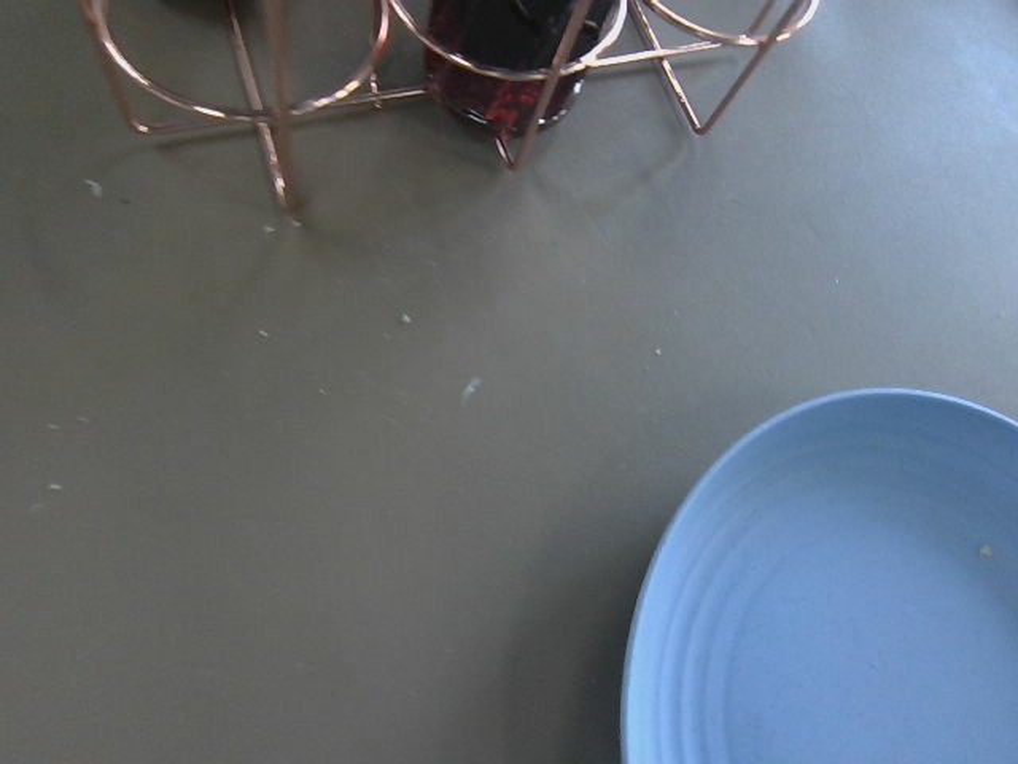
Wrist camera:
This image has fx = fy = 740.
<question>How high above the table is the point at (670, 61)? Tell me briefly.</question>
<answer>It's 0.000 metres up.</answer>
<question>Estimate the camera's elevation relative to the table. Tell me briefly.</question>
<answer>It's 0.205 metres up.</answer>
